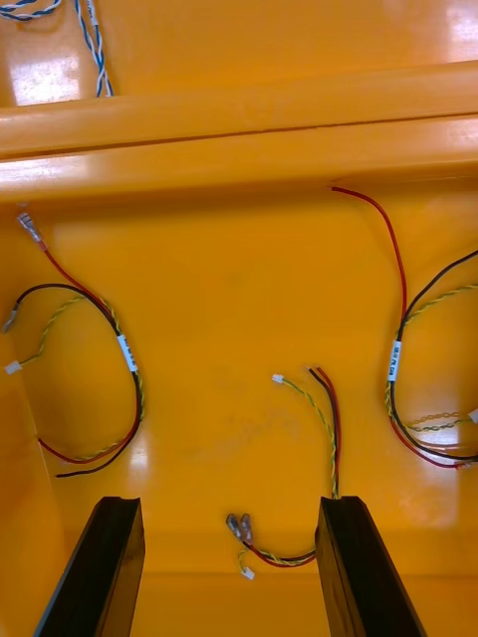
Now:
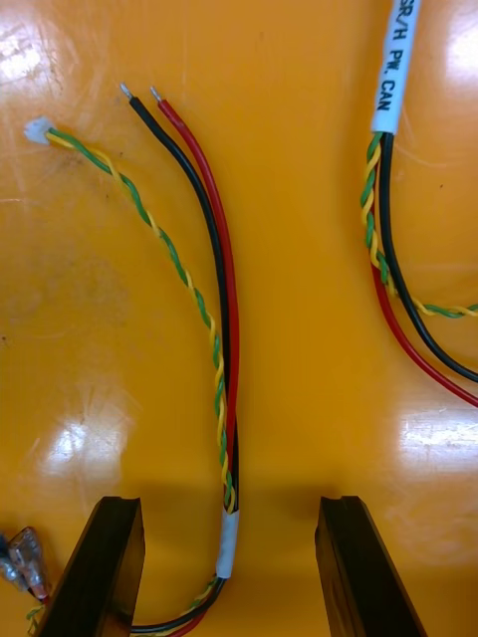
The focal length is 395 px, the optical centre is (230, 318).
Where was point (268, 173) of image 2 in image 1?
[352, 387]
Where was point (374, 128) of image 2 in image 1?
[388, 379]
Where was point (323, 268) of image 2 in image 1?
[371, 415]
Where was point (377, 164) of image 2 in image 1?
[389, 388]
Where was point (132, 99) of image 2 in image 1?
[310, 369]
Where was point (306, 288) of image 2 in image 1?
[365, 422]
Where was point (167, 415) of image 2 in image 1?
[311, 466]
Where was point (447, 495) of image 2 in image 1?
[423, 495]
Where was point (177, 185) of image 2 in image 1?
[321, 391]
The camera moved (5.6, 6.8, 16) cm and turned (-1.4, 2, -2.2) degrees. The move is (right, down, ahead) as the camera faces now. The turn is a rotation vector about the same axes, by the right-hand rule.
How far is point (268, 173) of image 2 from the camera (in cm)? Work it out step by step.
Same point in image 1: (352, 387)
Lens distortion: small
With the camera's turn undone = (352, 387) rotated by (1.4, -2, 2.2) degrees = (334, 381)
Disparity in y = 381 - 173 = 208 px
Pixels from centre = 381 - 318 = 63 px
Depth = (focal length * move down - pixels from centre * move ahead) / disparity = (395 * 6.8 - 63 * 16) / 208 = (2686 - 1008) / 208 = 1678 / 208 = 8.1 cm
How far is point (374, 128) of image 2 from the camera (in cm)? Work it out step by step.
Same point in image 1: (388, 379)
Lens distortion: small
With the camera's turn undone = (388, 379) rotated by (1.4, -2, 2.2) degrees = (369, 374)
Disparity in y = 374 - 128 = 246 px
Pixels from centre = 374 - 318 = 56 px
Depth = (focal length * move down - pixels from centre * move ahead) / disparity = (395 * 6.8 - 56 * 16) / 246 = (2686 - 896) / 246 = 1790 / 246 = 7.3 cm
